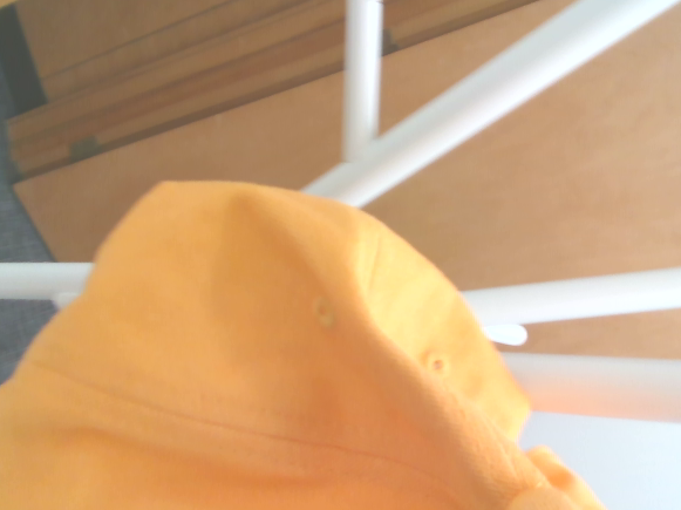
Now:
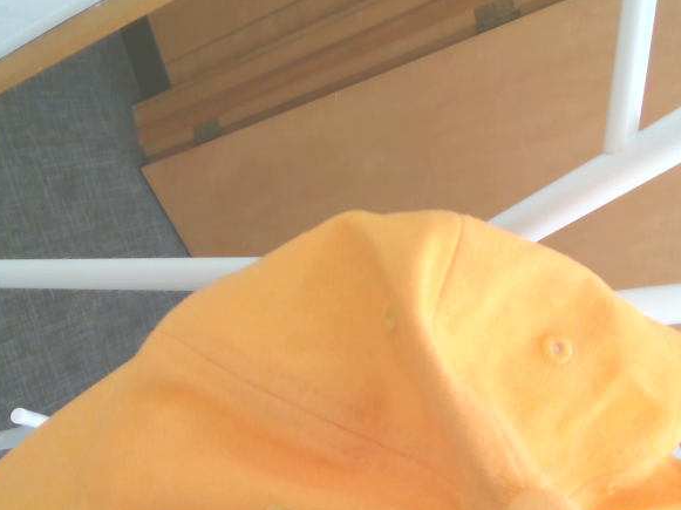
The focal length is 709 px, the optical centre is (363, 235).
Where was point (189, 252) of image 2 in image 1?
hidden
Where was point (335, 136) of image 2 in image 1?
[217, 158]
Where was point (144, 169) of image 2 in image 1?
[16, 186]
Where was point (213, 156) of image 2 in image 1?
[90, 175]
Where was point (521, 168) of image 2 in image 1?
[398, 195]
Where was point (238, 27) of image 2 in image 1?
[119, 45]
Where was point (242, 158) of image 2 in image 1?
[119, 178]
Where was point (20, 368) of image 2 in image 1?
out of view
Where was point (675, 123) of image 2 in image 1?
[403, 136]
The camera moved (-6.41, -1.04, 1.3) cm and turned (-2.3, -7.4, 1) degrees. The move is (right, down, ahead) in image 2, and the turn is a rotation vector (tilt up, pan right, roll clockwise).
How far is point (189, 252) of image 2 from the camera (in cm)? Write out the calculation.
Match in image 1: hidden, so can't triangulate
Depth: about 206.4 cm
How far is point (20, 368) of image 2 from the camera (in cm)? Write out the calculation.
Match in image 1: out of view, so can't triangulate
Depth: about 156.8 cm
